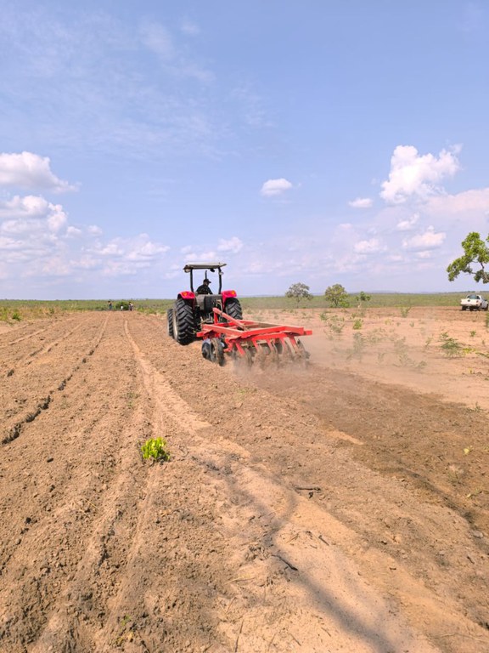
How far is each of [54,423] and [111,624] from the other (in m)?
3.46

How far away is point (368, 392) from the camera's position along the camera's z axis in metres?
6.45

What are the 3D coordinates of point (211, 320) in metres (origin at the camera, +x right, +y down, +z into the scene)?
(-0.93, -0.16, 11.29)

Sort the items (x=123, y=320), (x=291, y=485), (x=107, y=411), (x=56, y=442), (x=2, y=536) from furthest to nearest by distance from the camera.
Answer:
(x=123, y=320) → (x=107, y=411) → (x=56, y=442) → (x=291, y=485) → (x=2, y=536)

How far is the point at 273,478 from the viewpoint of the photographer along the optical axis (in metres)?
3.56

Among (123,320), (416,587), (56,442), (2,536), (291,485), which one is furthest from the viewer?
(123,320)

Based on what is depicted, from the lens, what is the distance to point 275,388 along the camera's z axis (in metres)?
6.78

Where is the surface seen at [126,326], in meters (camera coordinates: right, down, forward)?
(-6.06, -0.02, 20.47)

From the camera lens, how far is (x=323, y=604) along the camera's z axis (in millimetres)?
2146

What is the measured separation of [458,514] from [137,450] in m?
2.99

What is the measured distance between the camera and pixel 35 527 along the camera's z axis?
2869 millimetres

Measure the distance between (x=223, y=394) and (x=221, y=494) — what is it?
309cm

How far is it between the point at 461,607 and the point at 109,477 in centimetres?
282

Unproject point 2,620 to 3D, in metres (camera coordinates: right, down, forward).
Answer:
(-1.25, 1.52, 2.05)

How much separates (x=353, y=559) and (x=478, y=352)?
943 centimetres

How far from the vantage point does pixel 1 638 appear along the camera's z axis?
1.96 metres

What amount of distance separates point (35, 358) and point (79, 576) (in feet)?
28.5

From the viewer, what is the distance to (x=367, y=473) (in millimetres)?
3684

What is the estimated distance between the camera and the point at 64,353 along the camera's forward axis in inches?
419

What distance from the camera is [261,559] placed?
2479 millimetres

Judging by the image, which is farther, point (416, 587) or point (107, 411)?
point (107, 411)

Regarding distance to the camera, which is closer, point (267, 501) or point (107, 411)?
point (267, 501)

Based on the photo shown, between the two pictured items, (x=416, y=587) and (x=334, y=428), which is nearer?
(x=416, y=587)
